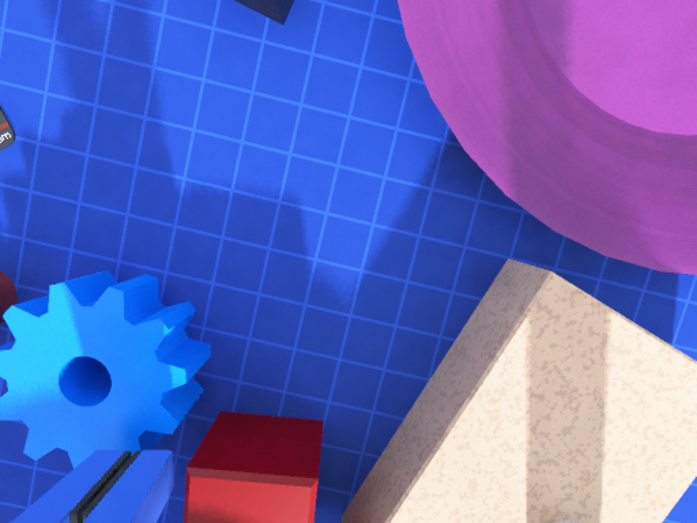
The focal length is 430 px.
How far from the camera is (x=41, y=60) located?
0.411ft

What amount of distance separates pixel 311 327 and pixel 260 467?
4.2 centimetres

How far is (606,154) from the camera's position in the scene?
121 millimetres

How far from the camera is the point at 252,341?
13.6cm

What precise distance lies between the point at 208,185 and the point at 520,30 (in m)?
0.099

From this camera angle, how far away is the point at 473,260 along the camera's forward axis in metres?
0.134

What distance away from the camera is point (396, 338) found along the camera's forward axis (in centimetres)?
13.7

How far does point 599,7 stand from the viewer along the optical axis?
0.399 feet

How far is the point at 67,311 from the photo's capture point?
0.369 ft

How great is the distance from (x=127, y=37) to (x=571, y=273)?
150 mm

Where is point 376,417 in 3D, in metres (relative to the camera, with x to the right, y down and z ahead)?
(0.009, 0.051, 0.140)

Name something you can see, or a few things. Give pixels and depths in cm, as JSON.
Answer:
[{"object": "cube", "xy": [255, 470], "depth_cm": 10.9}, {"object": "box", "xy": [542, 418], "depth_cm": 10.9}, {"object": "gear", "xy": [82, 384], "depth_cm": 12.3}]

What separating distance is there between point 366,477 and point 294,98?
12.1 centimetres

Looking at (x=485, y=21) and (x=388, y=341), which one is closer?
(x=485, y=21)

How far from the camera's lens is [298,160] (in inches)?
5.10

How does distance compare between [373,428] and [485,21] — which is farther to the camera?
[373,428]

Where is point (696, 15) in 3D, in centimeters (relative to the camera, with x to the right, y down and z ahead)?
(9.8, -7.0, 12.2)
